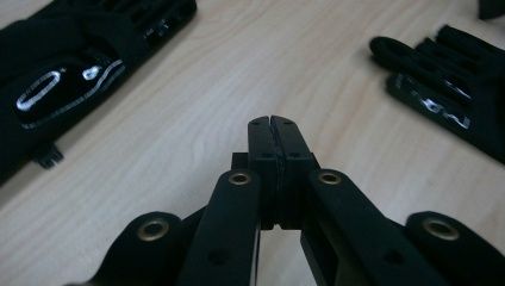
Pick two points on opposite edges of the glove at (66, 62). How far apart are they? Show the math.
Physical size ≈ 7.8 cm
Edge pixels: (20, 20), (104, 98)
Size in the image = √((104 − 20)² + (98 − 20)²) = 115 px
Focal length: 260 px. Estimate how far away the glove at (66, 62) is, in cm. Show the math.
Depth = focal length × physical size ÷ size in the image = 260 × 7.8 ÷ 115 = 17.6 cm
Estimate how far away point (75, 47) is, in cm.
16.9
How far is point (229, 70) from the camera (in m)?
0.19
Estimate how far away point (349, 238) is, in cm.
5.4
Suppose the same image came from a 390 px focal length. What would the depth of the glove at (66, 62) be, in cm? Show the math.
Depth = focal length × physical size ÷ size in the image = 390 × 7.8 ÷ 115 = 26.5 cm
